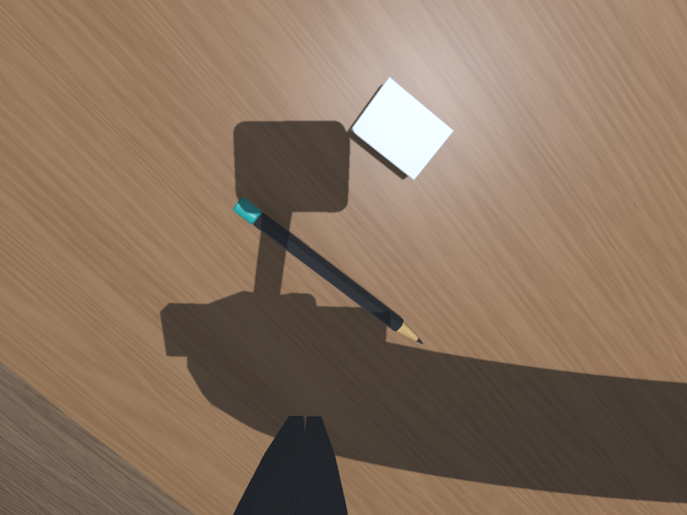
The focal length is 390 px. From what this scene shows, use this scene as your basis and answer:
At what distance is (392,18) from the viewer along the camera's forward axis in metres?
0.189

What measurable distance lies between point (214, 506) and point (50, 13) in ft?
1.074

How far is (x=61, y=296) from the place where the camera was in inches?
9.59

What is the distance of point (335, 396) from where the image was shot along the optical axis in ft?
0.845

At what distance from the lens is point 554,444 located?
26.2 centimetres

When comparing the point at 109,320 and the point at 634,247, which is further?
the point at 109,320

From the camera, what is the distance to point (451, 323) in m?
0.238

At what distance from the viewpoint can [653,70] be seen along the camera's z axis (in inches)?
7.53

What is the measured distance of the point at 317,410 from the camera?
262 mm

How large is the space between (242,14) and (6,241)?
0.632 ft

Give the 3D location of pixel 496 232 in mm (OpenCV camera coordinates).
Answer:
(86, -14, 219)

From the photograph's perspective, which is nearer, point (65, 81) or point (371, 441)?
point (65, 81)

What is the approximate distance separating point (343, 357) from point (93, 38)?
221 mm

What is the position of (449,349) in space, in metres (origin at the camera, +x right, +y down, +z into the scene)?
(0.066, 0.057, 0.243)

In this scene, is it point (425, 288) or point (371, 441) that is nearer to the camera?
point (425, 288)

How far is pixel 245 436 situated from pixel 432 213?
197 millimetres

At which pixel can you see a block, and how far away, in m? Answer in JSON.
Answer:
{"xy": [402, 129], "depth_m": 0.183}

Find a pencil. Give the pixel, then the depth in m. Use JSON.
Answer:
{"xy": [322, 267], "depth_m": 0.221}

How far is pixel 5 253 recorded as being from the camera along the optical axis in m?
0.236
